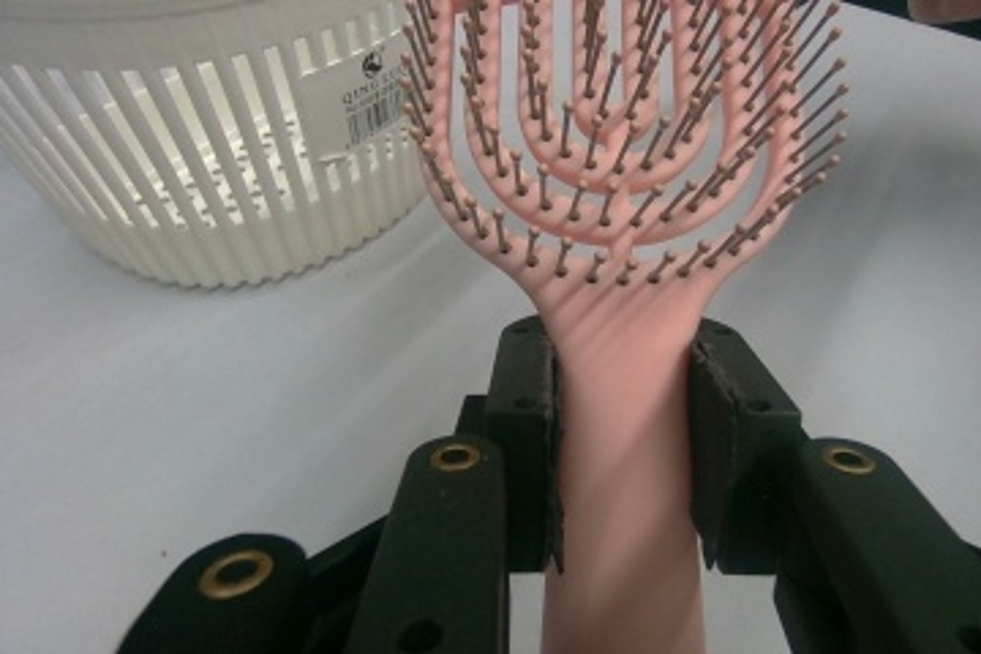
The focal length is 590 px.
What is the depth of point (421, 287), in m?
0.217
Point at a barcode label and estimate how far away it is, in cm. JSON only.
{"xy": [352, 91], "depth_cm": 17.6}
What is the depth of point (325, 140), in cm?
17.9
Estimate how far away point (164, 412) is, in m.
0.178
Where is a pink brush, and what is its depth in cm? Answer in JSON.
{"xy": [767, 88], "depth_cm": 8.8}
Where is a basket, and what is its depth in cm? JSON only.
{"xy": [192, 115], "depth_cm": 15.5}
